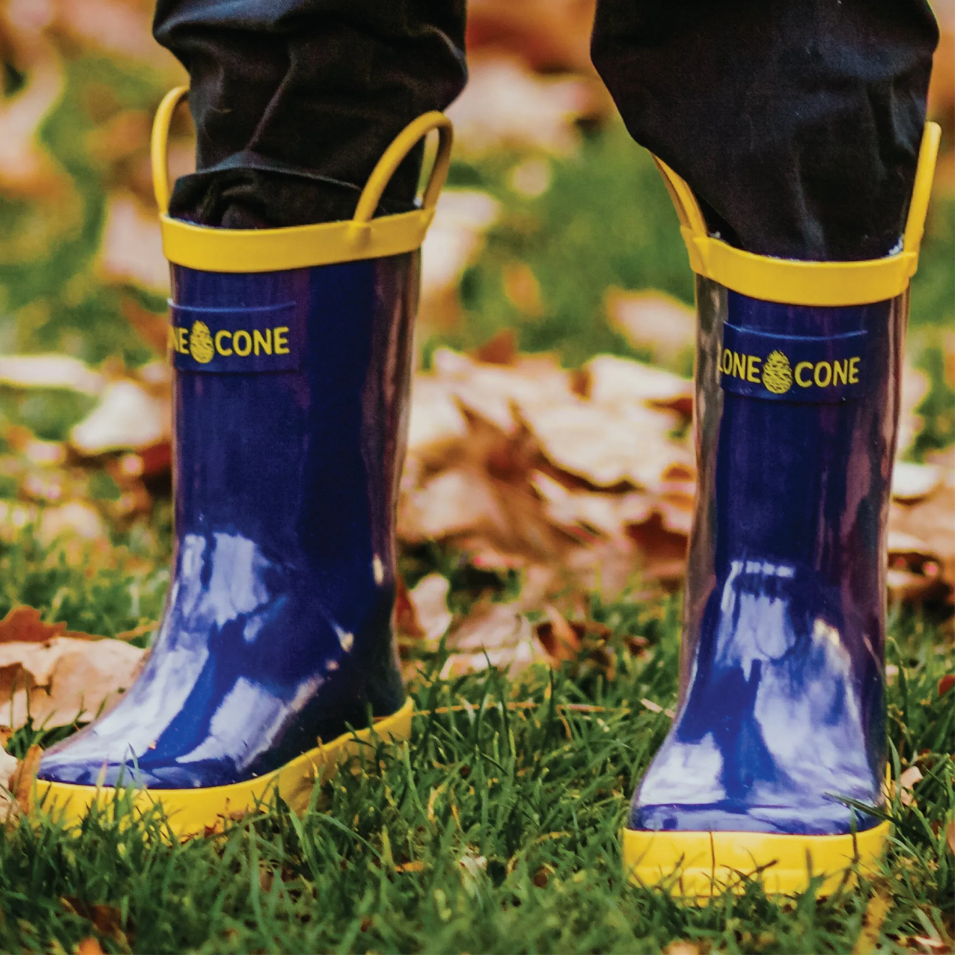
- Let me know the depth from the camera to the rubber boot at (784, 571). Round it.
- approximately 28 in
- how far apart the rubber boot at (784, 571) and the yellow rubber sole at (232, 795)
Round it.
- approximately 7 in
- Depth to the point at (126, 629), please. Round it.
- approximately 34 in
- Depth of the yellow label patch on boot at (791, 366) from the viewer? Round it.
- approximately 27 in
